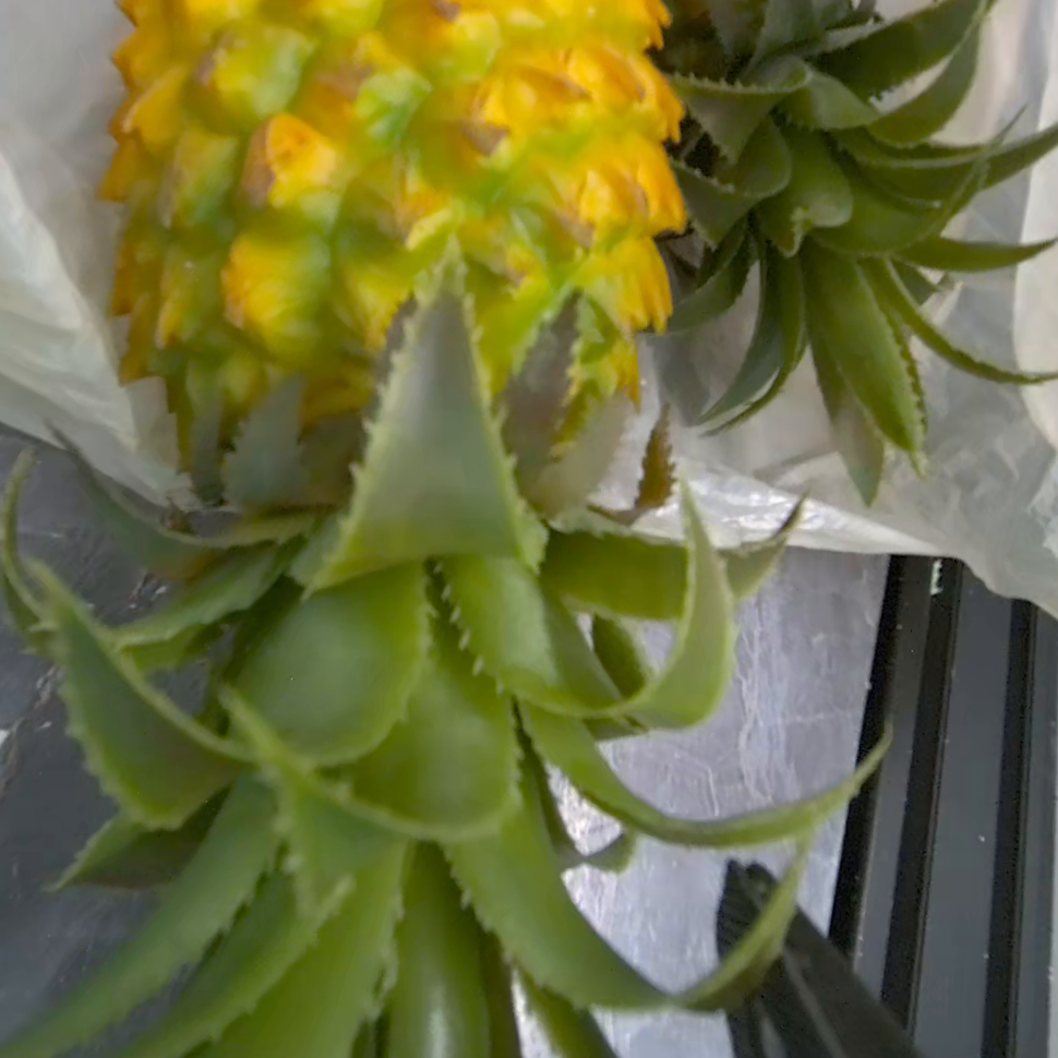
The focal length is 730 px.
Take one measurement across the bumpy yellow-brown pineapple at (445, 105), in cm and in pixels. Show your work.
Real span ≈ 7.3 cm
Endpoints: (116, 136), (666, 85)
Apparent span = √((666 − 116)² + (136 − 85)²) = 552 px
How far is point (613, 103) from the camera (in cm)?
9.3
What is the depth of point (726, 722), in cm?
18.0
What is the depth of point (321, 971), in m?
0.062
